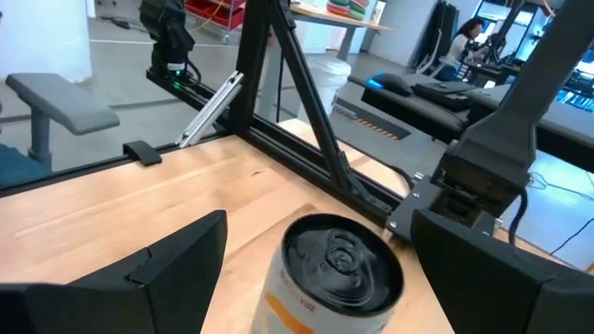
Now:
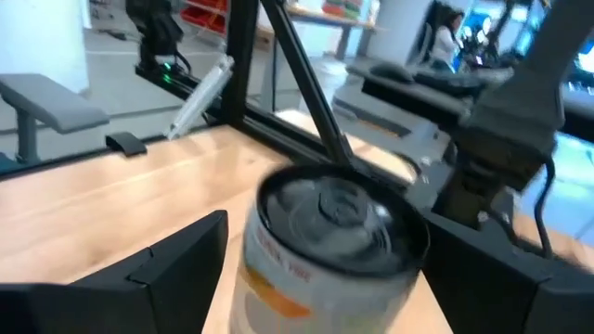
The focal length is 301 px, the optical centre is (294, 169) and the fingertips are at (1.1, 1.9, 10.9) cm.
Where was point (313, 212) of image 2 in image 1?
[320, 260]
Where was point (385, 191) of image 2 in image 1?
[376, 241]
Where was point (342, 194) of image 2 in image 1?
[343, 245]
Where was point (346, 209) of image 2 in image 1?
[345, 257]
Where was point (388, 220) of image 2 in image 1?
[375, 264]
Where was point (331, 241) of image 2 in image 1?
[331, 283]
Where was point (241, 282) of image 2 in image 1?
[265, 304]
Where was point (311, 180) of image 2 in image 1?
[321, 231]
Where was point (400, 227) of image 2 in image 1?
[383, 273]
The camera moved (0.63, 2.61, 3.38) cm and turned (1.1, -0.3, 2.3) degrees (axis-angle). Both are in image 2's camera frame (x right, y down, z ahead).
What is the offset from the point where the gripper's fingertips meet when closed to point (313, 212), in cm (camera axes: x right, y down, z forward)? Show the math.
Same point in image 1: (320, 260)
Lens distortion: small
Without the rotation = (320, 260) rotated by (-1.1, 0.3, -2.3) degrees = (326, 265)
Parallax in y = 265 - 212 = 53 px
Pixels from centre = 265 - 169 = 96 px
Depth = (focal length * move down - pixels from centre * move ahead) / parallax = (301 * 2.61 - 96 * 3.38) / 53 = (785.61 - 324.48) / 53 = 461.13 / 53 = 8.7 cm
Right of the camera = (x - centre x) * depth / focal length = (313 - 294) * 8.7 / 301 = 0.5 cm
Down from the camera = (y - centre y) * depth / focal length = (212 - 169) * 8.7 / 301 = 1.2 cm
Offset = (right, down, depth) - fingertips = (0.5, 1.2, 8.7) - (1.1, 1.9, 10.9) = (-0.6, -0.7, -2.2) cm
Between the fingers? maybe
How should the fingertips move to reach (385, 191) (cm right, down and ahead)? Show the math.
Same point in image 1: (376, 241)
Lens distortion: small
Without the rotation = (376, 241) rotated by (-1.1, 0.3, -2.3) degrees = (381, 244)
Parallax in y = 244 - 191 = 53 px
Pixels from centre = 244 - 169 = 75 px
Depth = (focal length * move down - pixels from centre * move ahead) / parallax = (301 * 2.61 - 75 * 3.38) / 53 = (785.61 - 253.5) / 53 = 532.11 / 53 = 10.0 cm
Right of the camera = (x - centre x) * depth / focal length = (385 - 294) * 10.0 / 301 = 3.0 cm
Down from the camera = (y - centre y) * depth / focal length = (191 - 169) * 10.0 / 301 = 0.7 cm
Offset = (right, down, depth) - fingertips = (3.0, 0.7, 10.0) - (1.1, 1.9, 10.9) = (1.9, -1.2, -0.9) cm
Between the fingers? maybe
